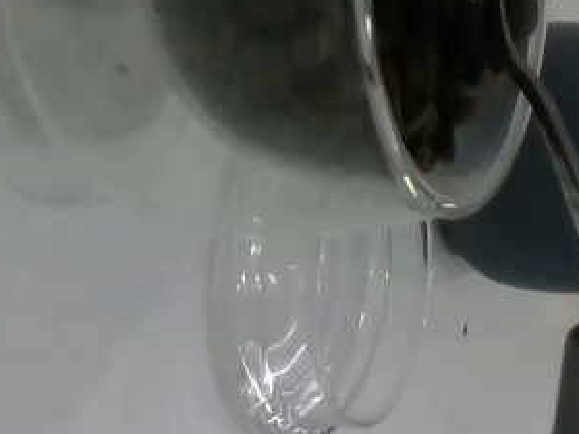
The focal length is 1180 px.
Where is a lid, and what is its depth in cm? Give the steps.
Location: (319, 319)
Edge pixels: (316, 236), (331, 430)
Size in pixels = √((331 − 316)² + (430 − 236)²) = 195 px
Real size ≈ 5.9 cm
Distance from the camera = focal length × real size ÷ size in pixels = 1180 × 5.9 ÷ 195 = 35.7 cm
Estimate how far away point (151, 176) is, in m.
0.265
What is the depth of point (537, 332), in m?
0.512
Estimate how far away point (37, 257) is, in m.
0.234
